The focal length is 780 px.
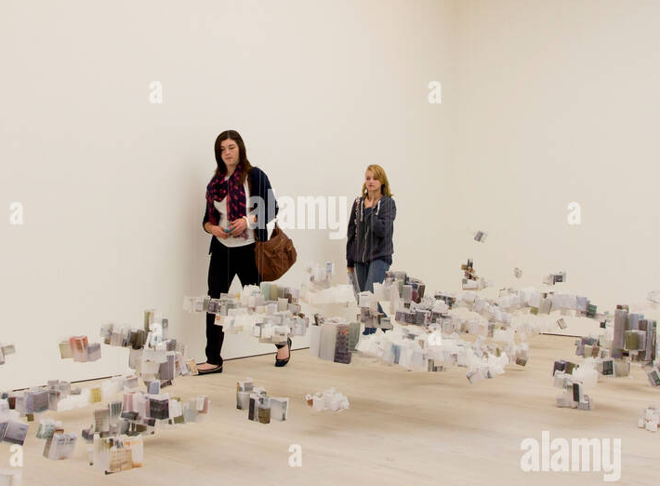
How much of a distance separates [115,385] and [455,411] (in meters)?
1.54

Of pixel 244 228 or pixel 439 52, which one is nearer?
pixel 244 228

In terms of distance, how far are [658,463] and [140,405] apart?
5.73 ft

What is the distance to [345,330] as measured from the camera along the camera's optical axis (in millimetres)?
3046

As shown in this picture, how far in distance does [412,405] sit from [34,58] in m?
2.45

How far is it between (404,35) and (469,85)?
37.3 inches

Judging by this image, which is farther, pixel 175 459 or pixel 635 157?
pixel 635 157

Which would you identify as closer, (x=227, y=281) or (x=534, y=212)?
(x=227, y=281)

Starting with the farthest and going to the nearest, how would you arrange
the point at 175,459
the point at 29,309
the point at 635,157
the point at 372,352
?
the point at 635,157 → the point at 29,309 → the point at 372,352 → the point at 175,459

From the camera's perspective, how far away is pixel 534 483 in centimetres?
239

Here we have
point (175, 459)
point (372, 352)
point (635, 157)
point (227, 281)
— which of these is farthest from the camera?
point (635, 157)

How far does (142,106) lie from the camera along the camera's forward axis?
14.0ft

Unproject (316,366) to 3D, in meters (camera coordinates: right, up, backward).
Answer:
(-0.08, -0.73, -4.60)

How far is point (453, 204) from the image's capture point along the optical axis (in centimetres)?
724

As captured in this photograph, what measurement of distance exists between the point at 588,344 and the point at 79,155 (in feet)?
8.77

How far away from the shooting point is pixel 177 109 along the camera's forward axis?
4466 mm

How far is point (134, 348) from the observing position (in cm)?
286

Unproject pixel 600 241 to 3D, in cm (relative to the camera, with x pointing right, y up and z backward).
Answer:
(220, 1, -646)

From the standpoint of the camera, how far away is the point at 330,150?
5.68 meters

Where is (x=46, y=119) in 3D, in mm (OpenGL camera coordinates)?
(-1397, 607, -3789)

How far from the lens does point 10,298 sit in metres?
3.62

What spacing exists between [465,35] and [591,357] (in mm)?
4298

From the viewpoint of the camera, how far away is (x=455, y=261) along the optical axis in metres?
7.10
